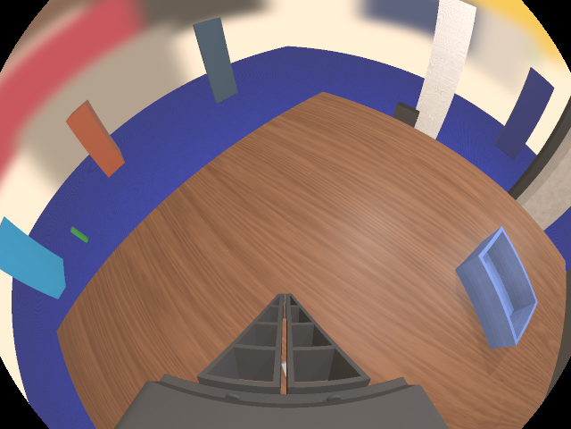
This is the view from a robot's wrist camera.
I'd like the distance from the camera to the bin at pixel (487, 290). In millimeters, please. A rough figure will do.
162 mm
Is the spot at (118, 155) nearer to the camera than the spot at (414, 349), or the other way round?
the spot at (414, 349)
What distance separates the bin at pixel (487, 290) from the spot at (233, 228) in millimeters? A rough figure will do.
407 mm
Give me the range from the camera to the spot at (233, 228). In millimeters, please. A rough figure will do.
306 mm
